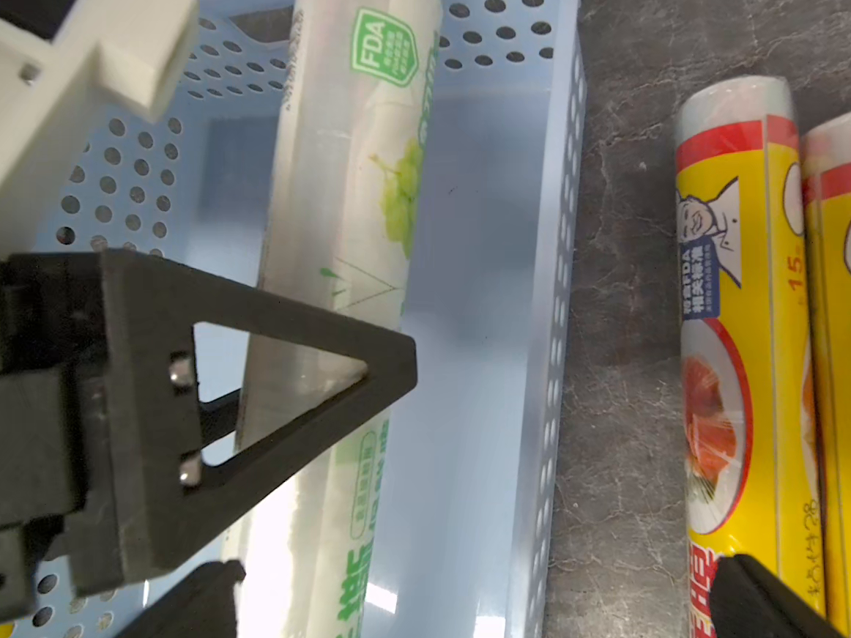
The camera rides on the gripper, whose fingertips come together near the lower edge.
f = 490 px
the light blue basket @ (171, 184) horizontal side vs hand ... left
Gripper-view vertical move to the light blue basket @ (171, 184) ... up
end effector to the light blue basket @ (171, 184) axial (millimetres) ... 230
